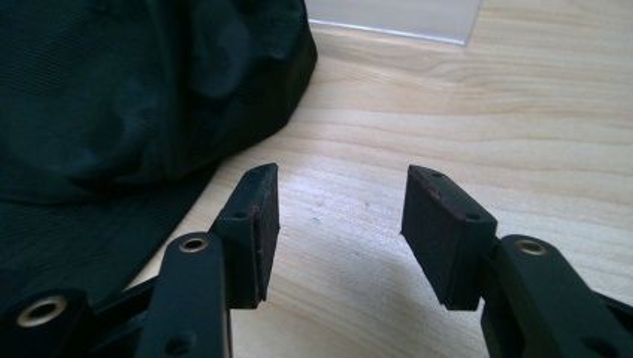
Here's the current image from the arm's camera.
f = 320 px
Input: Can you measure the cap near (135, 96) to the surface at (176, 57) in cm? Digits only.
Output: 2.5
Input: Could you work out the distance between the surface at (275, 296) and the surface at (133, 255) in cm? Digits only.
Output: 6.9
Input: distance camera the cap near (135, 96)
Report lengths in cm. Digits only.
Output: 13.1
